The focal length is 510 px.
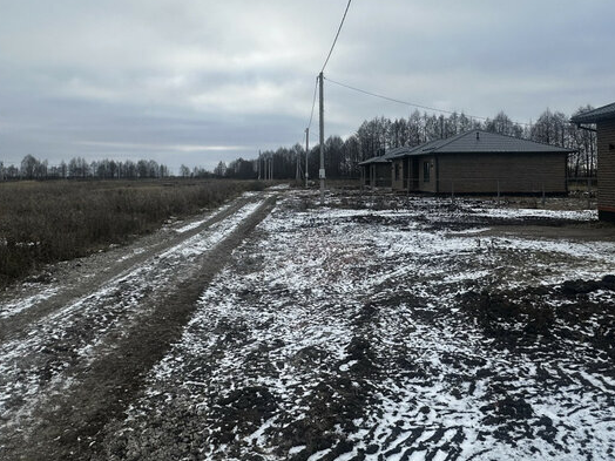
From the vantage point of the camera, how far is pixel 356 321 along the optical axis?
631 centimetres

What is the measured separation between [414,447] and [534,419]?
102 centimetres

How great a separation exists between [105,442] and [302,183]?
62.7m

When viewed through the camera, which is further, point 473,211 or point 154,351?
point 473,211

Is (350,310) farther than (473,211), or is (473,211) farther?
(473,211)

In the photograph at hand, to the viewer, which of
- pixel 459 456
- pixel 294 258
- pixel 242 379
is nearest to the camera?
pixel 459 456

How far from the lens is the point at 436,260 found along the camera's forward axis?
373 inches

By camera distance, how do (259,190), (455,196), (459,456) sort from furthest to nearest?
(259,190) → (455,196) → (459,456)

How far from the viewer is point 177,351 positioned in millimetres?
5510

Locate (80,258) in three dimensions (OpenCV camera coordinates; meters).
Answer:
(-5.16, 0.64, 11.55)

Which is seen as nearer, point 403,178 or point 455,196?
point 455,196

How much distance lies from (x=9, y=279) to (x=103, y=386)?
5679 mm

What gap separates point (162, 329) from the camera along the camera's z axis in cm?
624

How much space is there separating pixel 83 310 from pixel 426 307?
468cm

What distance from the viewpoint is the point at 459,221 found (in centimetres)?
1662

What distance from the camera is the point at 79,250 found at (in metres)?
12.1

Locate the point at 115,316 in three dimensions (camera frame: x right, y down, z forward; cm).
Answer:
(-256, 114, 681)

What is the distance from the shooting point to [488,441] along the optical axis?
363cm

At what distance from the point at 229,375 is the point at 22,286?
5.78 m

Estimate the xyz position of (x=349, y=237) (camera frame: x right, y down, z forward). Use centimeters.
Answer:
(111, 19, 1358)

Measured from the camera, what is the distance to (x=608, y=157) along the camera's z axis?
14.6 meters

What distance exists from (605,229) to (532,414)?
11228mm

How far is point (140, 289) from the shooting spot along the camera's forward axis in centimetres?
830
